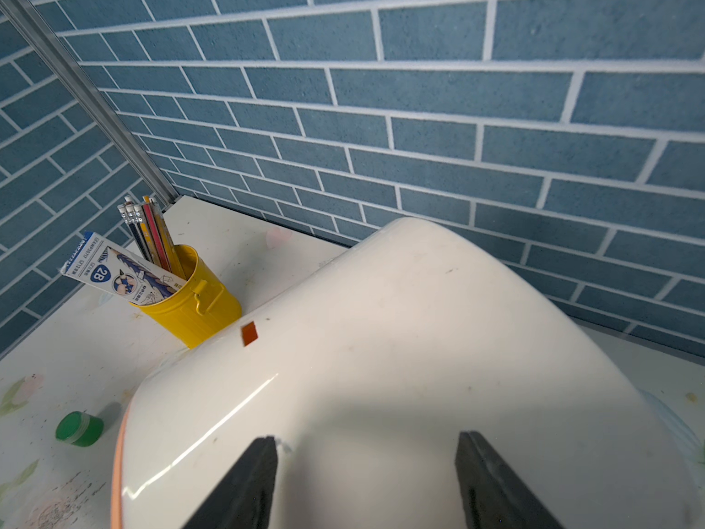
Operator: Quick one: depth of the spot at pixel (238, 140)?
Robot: Close to 477 mm.
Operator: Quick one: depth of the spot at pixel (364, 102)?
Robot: Close to 317 mm.
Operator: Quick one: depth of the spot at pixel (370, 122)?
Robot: Close to 332 mm.
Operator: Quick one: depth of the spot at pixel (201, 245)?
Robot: Close to 601 mm.
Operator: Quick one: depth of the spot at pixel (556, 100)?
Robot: Close to 232 mm.
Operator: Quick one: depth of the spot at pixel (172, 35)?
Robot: Close to 388 mm.
